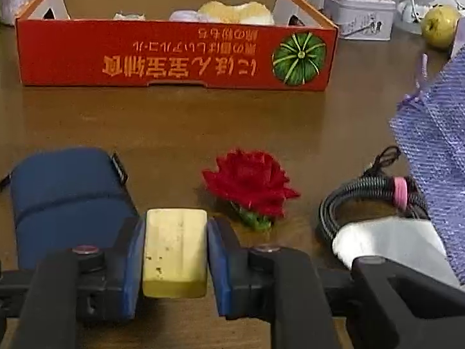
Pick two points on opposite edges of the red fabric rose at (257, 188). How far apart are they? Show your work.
Actual span ≈ 5.5 cm
Endpoints: (218, 157), (284, 209)
Span in pixels = √((284 − 218)² + (209 − 157)²) = 84 px
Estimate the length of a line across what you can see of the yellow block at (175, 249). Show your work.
Actual span ≈ 2.6 cm
Endpoints: (175, 208), (175, 299)
Span in pixels = 299 − 208 = 91 px
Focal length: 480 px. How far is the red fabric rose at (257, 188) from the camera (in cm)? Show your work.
Distance = focal length × actual span / span in pixels = 480 × 5.5 / 84 = 31.4 cm
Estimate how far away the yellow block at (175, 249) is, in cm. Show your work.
Distance = focal length × actual span / span in pixels = 480 × 2.6 / 91 = 13.7 cm
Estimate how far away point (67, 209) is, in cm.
25.9
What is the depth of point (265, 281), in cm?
10.1
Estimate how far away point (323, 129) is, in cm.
42.7
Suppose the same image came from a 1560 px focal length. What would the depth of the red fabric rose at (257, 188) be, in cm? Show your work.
Distance = focal length × actual span / span in pixels = 1560 × 5.5 / 84 = 102.1 cm
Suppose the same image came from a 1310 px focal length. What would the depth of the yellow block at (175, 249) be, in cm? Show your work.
Distance = focal length × actual span / span in pixels = 1310 × 2.6 / 91 = 37.4 cm
